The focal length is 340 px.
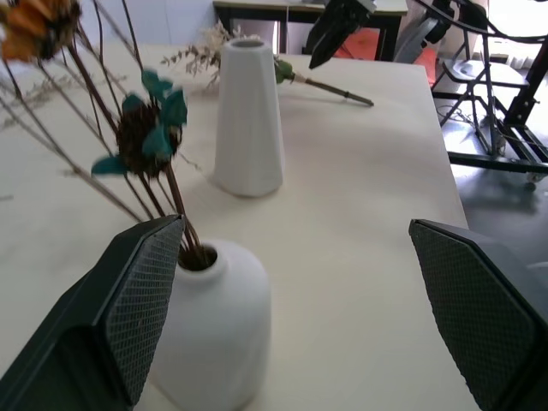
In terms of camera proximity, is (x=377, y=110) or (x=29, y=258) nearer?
(x=29, y=258)

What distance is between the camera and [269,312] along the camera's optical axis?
7.13 inches

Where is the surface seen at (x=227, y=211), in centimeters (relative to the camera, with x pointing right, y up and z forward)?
(-4.7, -0.3, 35.1)

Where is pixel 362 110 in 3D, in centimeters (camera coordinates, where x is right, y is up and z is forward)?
(14.3, 15.8, 54.4)

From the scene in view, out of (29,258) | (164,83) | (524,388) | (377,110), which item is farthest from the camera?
(377,110)

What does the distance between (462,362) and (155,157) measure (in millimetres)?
106

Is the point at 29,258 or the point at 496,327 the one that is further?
the point at 29,258

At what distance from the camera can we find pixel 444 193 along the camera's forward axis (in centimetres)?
38.1

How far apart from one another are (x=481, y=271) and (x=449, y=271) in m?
0.013

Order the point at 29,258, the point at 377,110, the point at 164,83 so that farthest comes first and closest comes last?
1. the point at 377,110
2. the point at 29,258
3. the point at 164,83

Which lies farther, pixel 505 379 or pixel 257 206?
pixel 257 206

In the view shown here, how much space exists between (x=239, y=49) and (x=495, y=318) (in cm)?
27.9

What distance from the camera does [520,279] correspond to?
64mm

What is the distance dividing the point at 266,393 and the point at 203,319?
0.098 m

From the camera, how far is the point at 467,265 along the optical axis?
2.92 inches

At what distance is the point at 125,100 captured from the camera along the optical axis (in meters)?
0.121

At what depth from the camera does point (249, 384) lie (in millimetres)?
187

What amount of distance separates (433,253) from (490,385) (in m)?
0.033

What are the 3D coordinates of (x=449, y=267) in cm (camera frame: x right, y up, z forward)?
(4.3, -1.4, 8.2)

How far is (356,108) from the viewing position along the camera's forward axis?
1.791ft

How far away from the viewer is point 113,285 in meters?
0.063

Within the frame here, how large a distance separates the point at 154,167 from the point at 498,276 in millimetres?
106

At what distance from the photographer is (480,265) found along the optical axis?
0.070 meters
